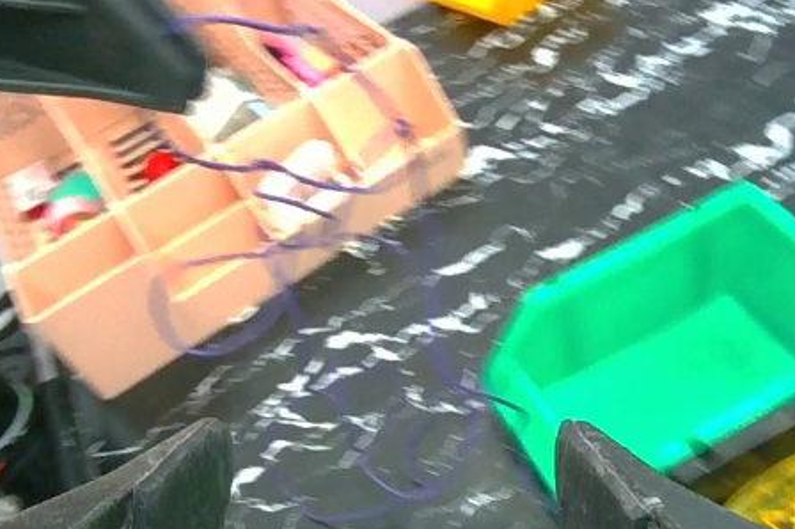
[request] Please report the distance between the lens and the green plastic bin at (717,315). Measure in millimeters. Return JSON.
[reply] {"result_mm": 465}
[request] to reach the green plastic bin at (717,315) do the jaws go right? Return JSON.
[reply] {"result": true}
